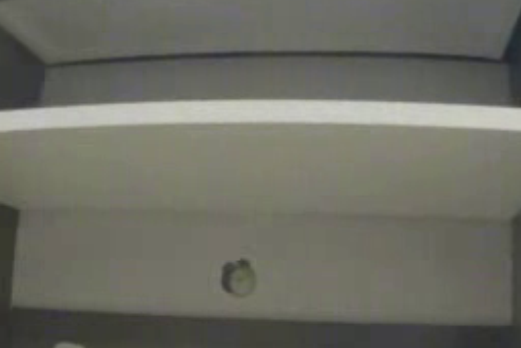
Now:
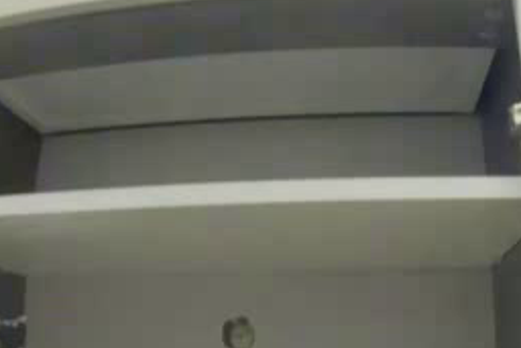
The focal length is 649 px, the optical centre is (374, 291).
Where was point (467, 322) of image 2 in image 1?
[482, 277]
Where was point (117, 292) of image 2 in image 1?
[113, 230]
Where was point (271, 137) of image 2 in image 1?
[287, 74]
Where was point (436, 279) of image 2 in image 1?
[452, 230]
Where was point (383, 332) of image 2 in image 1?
[393, 284]
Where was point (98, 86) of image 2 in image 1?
[106, 11]
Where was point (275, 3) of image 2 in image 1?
out of view
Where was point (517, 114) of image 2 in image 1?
out of view
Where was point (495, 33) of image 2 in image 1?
out of view
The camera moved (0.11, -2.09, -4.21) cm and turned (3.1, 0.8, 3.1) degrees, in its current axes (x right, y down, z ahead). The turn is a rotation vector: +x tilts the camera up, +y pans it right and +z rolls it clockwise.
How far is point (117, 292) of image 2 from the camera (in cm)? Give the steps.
Same point in image 1: (113, 230)
Lens distortion: too large to triangulate
Depth ≈ 64.4 cm
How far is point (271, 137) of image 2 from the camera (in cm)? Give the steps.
Same point in image 1: (287, 74)
Lens distortion: too large to triangulate
Depth ≈ 65.4 cm
